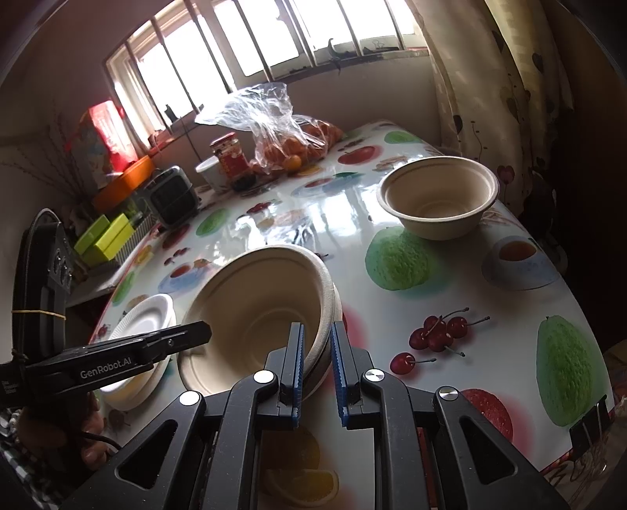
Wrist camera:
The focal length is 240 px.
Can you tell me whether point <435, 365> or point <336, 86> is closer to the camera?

point <435, 365>

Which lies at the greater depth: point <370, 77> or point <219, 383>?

point <370, 77>

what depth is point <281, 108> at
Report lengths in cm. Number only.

49.5

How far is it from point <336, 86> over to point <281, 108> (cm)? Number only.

20.5

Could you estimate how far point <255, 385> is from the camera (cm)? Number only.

7.3

